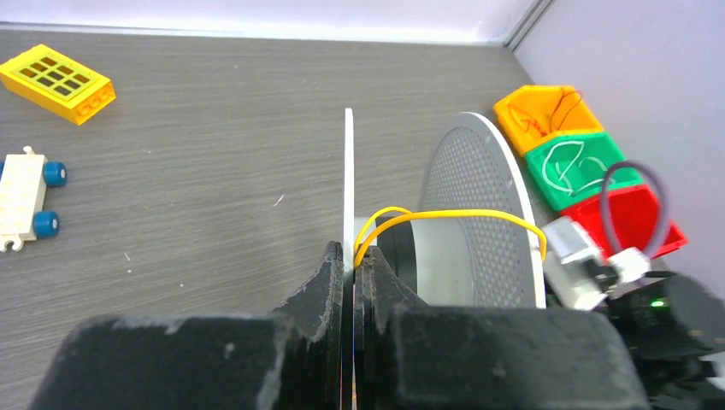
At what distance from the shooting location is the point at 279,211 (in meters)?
0.490

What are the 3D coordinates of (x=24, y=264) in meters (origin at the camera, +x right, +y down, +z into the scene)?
(-0.342, 0.059, 0.369)

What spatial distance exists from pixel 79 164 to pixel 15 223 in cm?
10.2

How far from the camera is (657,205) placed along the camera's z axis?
63.9cm

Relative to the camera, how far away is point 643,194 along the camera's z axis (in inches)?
25.63

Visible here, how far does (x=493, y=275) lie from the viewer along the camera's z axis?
15.0cm

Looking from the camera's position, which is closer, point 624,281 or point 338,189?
point 624,281

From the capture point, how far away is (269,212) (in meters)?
0.485

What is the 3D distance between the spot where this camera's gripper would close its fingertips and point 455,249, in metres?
0.061

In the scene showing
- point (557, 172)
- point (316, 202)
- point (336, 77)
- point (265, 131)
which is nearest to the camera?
point (316, 202)

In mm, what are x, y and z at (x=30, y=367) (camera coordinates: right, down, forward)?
(-301, 147, 332)

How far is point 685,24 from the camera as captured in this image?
646 millimetres

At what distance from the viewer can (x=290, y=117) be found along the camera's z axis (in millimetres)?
576

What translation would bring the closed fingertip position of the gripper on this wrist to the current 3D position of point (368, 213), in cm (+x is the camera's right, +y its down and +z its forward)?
(1.1, -0.8, 38.4)

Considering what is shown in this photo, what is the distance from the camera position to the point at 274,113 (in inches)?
22.49

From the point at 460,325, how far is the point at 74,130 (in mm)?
570

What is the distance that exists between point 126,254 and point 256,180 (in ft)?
0.578

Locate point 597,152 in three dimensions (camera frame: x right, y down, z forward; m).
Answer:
(0.455, -0.104, 0.711)

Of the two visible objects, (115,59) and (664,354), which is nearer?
(664,354)

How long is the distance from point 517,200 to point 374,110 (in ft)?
1.764

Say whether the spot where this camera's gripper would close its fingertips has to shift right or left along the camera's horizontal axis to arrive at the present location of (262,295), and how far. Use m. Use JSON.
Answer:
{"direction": "left", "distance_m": 0.113}

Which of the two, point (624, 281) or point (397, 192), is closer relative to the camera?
point (624, 281)

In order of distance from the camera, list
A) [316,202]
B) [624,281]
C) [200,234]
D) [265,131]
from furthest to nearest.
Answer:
[265,131], [316,202], [200,234], [624,281]

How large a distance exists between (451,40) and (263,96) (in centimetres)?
49.6

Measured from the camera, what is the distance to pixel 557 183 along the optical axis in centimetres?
69.3

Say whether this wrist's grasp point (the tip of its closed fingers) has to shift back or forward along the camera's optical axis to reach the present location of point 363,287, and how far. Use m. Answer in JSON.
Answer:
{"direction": "back", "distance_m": 0.054}
